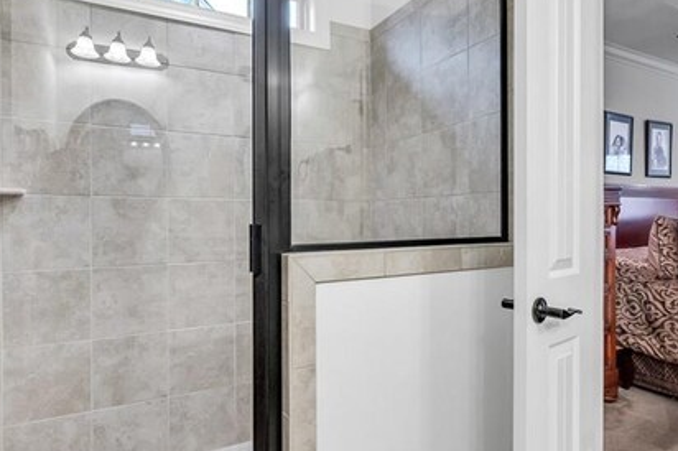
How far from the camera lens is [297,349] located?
1170 millimetres

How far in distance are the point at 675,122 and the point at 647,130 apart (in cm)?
51

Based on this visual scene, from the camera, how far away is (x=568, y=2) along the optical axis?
1.22 m

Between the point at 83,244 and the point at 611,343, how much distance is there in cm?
291

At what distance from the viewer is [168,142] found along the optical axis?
2.11 meters

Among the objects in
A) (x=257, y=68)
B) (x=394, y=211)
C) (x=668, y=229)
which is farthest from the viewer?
(x=668, y=229)

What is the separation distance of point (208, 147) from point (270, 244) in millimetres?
1147

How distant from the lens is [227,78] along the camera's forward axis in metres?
2.08

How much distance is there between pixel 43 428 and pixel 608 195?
3.75 m

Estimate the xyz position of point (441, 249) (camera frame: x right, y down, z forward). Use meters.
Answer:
(0.32, 0.07, 1.41)

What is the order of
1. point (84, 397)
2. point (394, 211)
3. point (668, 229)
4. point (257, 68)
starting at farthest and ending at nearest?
point (668, 229) → point (84, 397) → point (394, 211) → point (257, 68)

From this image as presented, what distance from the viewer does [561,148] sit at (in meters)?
1.21

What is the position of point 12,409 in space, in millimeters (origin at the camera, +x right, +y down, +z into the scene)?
(-1324, 743, 1838)

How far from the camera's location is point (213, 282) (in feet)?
7.26

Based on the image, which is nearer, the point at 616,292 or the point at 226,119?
the point at 226,119

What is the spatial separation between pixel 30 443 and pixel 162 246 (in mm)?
950

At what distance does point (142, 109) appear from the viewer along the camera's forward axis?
6.72 feet

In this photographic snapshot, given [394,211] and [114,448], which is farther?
[114,448]

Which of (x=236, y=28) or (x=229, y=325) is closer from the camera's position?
(x=236, y=28)

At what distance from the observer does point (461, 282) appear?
145 centimetres

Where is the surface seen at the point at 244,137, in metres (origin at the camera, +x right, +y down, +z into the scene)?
(-0.39, -0.37, 1.87)

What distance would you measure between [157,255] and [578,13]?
74.6 inches

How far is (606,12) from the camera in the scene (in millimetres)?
3386
